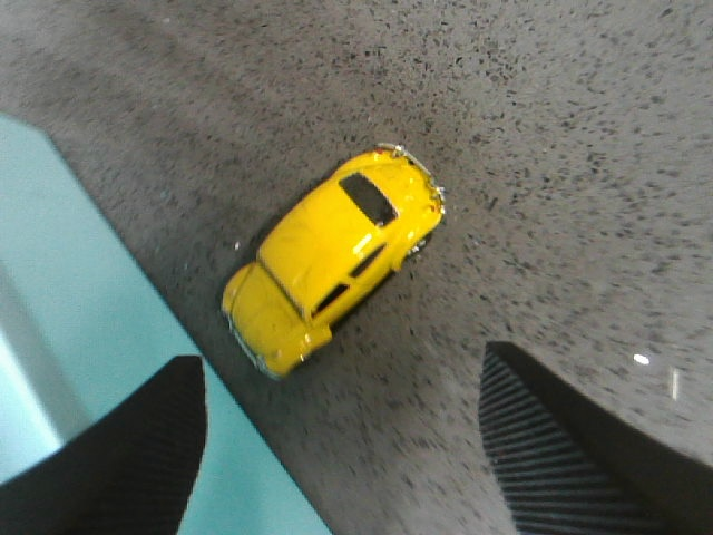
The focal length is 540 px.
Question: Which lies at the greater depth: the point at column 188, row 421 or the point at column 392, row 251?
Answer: The point at column 392, row 251 is the more distant one.

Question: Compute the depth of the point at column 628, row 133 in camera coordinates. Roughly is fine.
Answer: About 21 cm from the camera.

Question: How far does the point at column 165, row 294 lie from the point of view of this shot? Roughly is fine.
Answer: I'd estimate 28 cm.

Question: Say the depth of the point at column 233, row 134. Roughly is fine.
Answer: 27 cm, roughly.

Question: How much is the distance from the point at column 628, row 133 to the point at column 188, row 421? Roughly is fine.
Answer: It comes to 19 cm.

